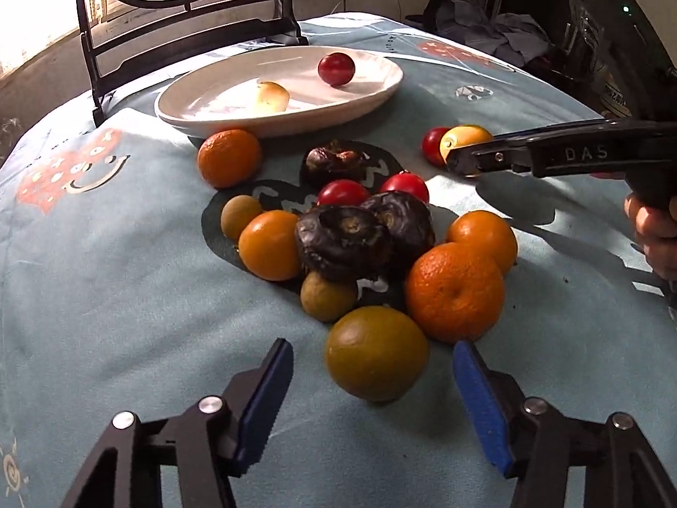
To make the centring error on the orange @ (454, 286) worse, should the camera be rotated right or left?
Left

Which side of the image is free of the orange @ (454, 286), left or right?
Left

